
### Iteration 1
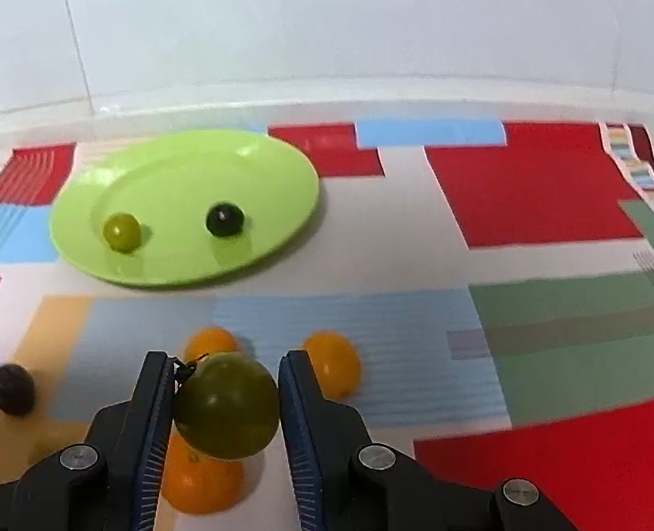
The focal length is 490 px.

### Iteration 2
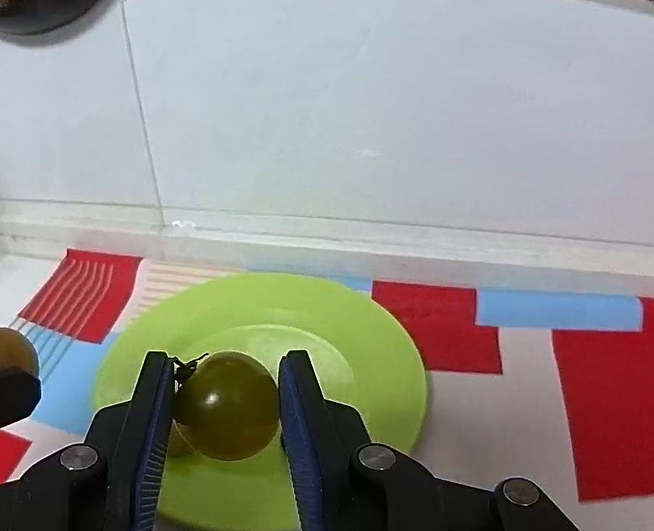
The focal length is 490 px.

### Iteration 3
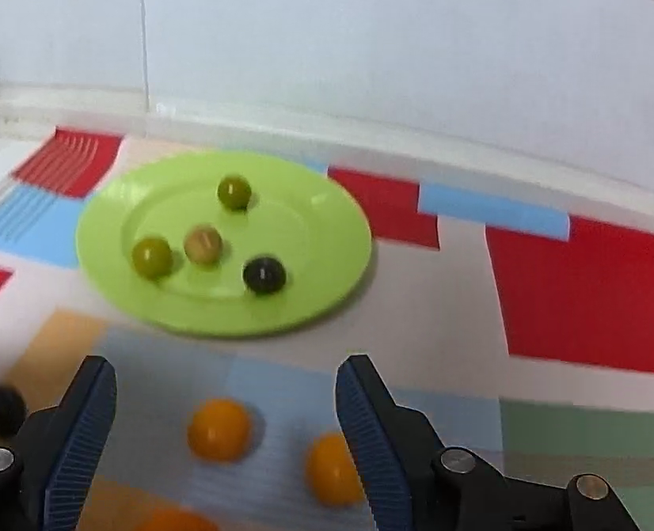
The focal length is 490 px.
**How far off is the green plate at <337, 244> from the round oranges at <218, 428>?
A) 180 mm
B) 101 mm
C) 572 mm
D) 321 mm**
A) 180 mm

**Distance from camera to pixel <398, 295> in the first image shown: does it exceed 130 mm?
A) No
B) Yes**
B) Yes

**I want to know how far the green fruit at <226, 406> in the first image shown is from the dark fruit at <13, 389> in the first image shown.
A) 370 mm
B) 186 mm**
B) 186 mm

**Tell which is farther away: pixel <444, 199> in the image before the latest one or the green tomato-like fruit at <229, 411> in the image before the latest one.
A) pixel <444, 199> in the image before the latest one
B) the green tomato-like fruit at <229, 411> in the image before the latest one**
A) pixel <444, 199> in the image before the latest one

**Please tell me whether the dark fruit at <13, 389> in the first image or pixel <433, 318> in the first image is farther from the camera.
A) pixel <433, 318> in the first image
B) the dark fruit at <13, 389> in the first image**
A) pixel <433, 318> in the first image

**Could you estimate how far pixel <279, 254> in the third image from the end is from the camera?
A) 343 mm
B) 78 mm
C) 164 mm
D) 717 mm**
A) 343 mm

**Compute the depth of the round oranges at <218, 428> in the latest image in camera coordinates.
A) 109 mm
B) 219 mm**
B) 219 mm

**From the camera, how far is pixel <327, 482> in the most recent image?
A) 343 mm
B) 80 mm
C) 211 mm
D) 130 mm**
C) 211 mm

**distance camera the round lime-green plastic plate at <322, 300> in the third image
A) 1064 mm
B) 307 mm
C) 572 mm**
B) 307 mm

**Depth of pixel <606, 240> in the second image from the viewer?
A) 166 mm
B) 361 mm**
B) 361 mm

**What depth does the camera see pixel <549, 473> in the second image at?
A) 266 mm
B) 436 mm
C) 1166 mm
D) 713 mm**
A) 266 mm

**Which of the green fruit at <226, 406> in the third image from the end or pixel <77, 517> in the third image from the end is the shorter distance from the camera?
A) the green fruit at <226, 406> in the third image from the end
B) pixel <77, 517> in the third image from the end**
B) pixel <77, 517> in the third image from the end

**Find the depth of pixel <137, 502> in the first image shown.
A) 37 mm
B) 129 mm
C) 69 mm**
C) 69 mm

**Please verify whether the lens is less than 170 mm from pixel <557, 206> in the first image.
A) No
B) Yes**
A) No

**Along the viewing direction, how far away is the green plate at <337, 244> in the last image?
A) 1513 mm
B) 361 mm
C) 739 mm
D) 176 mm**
B) 361 mm

